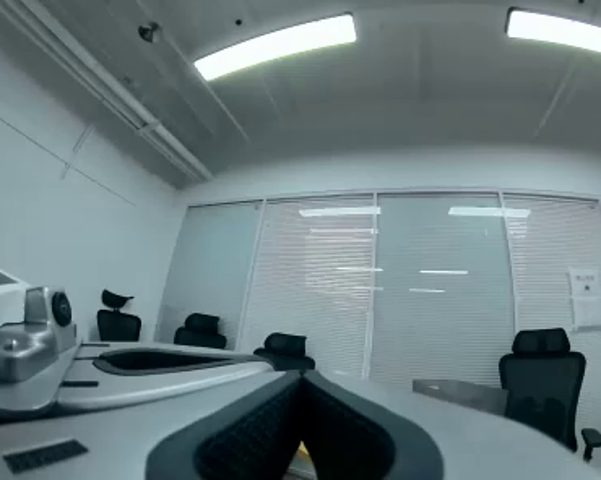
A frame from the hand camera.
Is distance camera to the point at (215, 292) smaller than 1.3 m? No.
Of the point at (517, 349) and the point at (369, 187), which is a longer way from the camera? The point at (369, 187).
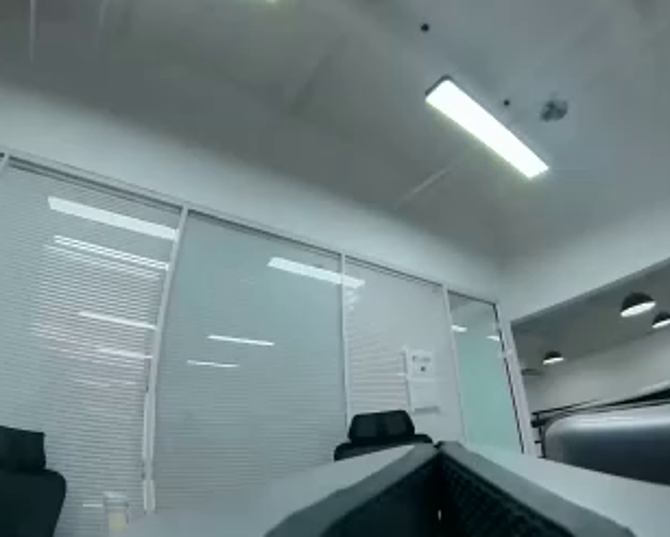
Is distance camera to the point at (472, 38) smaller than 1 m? No.
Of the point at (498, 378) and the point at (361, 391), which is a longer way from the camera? The point at (498, 378).
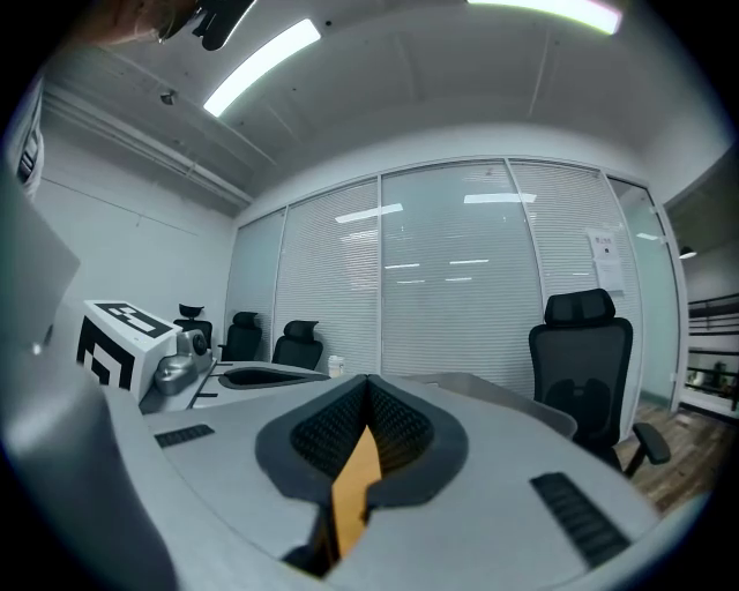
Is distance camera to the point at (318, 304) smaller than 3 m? Yes.
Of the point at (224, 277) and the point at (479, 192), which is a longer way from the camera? The point at (224, 277).
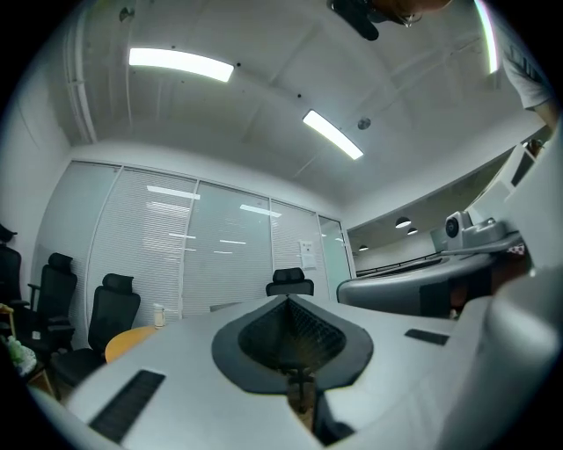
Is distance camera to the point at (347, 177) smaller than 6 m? Yes.
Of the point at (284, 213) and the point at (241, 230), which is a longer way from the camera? The point at (284, 213).
